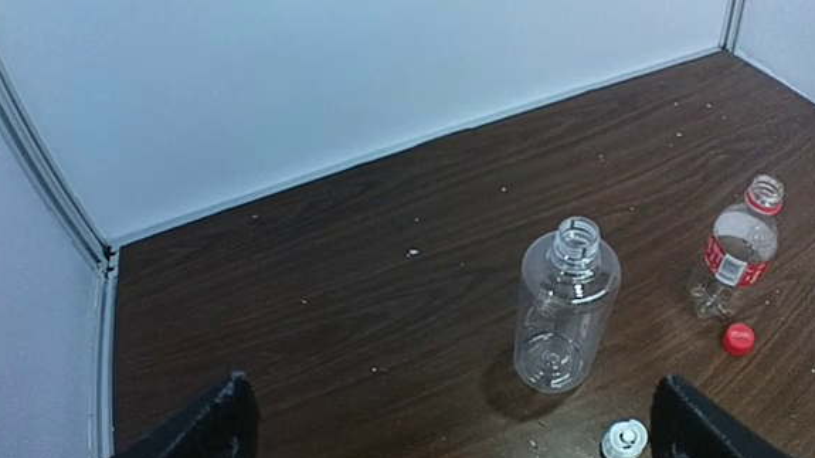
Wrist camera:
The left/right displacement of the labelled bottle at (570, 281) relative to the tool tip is 0.073 m to the right.
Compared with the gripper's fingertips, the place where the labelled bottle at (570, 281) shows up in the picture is higher.
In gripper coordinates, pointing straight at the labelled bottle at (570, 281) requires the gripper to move down.
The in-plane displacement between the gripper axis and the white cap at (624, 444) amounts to 0.131 m to the right and 0.234 m down.
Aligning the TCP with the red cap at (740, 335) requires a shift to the right.
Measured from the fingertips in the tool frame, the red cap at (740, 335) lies 0.268 m to the right, 0.212 m down and 0.209 m forward.
